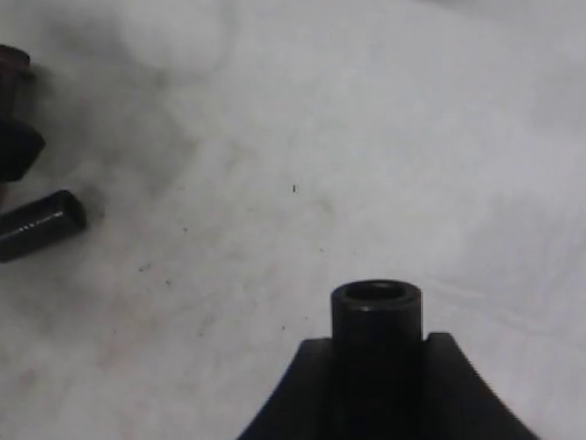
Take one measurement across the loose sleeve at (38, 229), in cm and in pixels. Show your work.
True size ≈ 1.6 cm
Endpoints: (28, 204), (45, 247)
Apparent size = √((45 − 28)² + (247 − 204)²) = 46 px
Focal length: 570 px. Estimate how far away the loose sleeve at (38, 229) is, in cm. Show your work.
Distance = focal length × true size ÷ apparent size = 570 × 1.6 ÷ 46 = 19.8 cm
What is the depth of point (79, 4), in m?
0.214
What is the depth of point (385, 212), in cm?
20.7
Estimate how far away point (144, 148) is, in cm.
21.0
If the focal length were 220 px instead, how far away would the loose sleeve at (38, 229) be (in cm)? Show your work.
Distance = focal length × true size ÷ apparent size = 220 × 1.6 ÷ 46 = 7.7 cm
